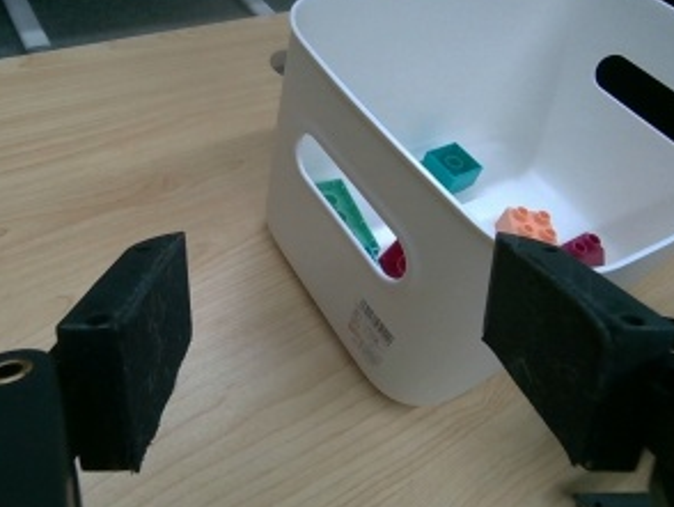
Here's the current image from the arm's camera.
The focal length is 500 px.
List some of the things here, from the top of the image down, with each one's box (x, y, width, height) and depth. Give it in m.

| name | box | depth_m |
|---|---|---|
| teal toy block | [422, 142, 59, 51] | 0.367 |
| teal toy block | [316, 179, 65, 80] | 0.339 |
| orange toy block | [495, 206, 62, 39] | 0.345 |

